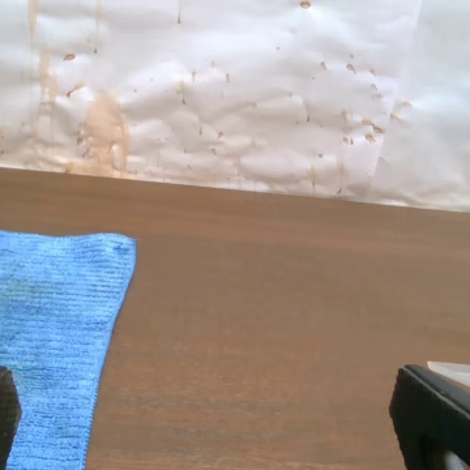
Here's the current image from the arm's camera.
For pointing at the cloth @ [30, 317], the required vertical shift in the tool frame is down.
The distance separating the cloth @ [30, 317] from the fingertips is 287 mm.
